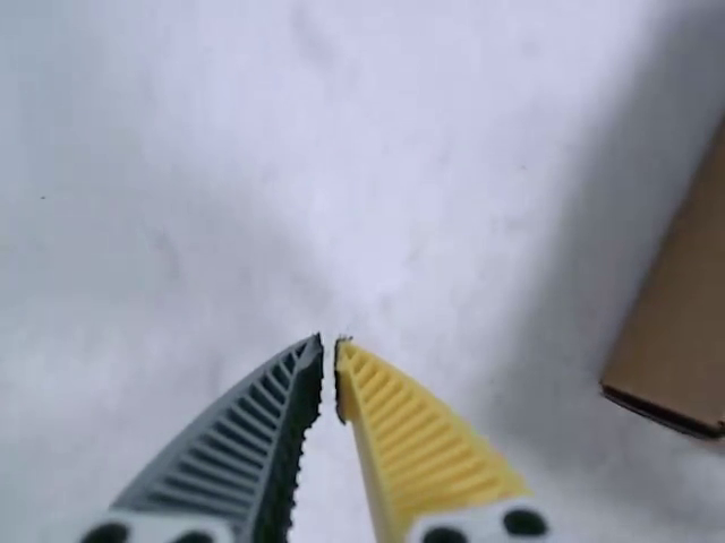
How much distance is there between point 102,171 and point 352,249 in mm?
85

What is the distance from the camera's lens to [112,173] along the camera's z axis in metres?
0.166

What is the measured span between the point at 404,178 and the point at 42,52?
0.126 meters

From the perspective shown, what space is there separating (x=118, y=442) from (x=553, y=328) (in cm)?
14.6

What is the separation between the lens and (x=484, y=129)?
17.8 centimetres

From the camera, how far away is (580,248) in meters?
0.177

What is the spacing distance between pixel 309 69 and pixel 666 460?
180 mm

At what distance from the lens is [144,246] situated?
165mm

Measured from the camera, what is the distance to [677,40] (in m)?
0.186

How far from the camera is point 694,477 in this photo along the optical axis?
174 millimetres

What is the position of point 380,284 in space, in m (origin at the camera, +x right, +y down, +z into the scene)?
(0.006, 0.004, 0.171)

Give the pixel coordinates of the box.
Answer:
[680,328]

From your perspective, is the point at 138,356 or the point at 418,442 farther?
the point at 138,356

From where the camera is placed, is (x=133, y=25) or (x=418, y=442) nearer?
(x=418, y=442)

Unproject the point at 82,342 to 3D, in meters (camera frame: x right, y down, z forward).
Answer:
(-0.088, 0.022, 0.161)

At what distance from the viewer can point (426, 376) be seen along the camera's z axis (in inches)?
6.67

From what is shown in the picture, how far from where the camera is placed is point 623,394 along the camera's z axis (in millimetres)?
165
